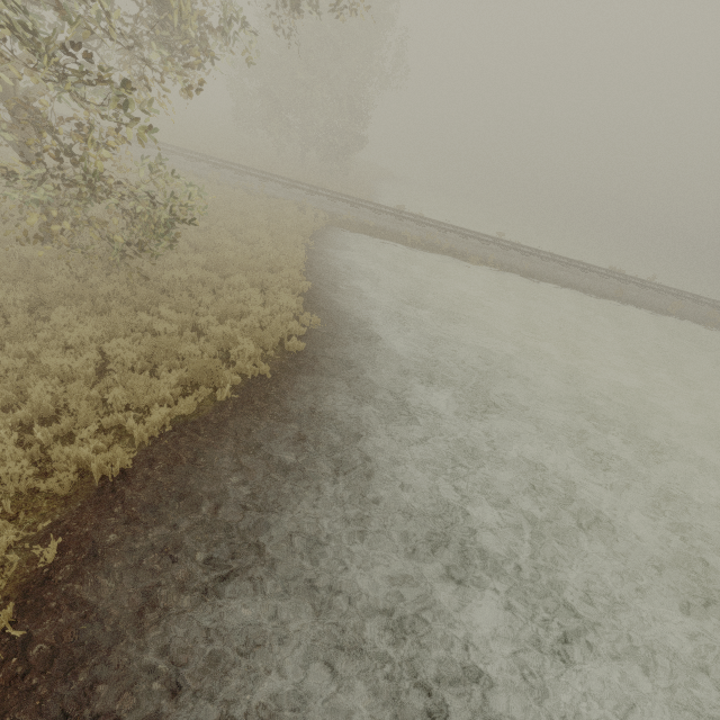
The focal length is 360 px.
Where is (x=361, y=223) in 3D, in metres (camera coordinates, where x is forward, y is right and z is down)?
(20.61, 0.10, -7.83)

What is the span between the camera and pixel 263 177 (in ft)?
70.3

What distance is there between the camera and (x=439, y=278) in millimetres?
18094

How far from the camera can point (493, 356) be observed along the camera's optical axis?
12.7 meters

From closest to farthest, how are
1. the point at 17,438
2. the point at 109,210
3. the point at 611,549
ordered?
1. the point at 17,438
2. the point at 611,549
3. the point at 109,210

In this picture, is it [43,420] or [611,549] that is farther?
[611,549]

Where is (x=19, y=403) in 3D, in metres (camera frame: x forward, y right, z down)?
(5.94, -5.61, 0.71)

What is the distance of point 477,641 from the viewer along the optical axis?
5.17 metres

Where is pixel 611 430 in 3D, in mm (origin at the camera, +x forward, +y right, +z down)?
(10828, 7563, 2115)

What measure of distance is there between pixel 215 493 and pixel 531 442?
755 cm

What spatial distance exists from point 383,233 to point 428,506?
17.0 metres

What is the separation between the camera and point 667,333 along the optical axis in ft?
70.5

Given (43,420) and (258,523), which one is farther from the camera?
(43,420)

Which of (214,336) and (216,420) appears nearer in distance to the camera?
(216,420)

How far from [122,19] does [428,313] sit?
11.2 meters

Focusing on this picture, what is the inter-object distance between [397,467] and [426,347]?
5335 millimetres

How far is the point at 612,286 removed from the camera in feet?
74.9

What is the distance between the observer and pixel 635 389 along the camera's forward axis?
1376 centimetres

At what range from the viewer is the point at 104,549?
4.79 metres

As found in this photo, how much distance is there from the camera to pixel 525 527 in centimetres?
704

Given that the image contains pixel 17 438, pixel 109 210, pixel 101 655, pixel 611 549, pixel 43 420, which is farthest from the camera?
pixel 109 210

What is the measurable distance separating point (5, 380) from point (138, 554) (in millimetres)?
3968
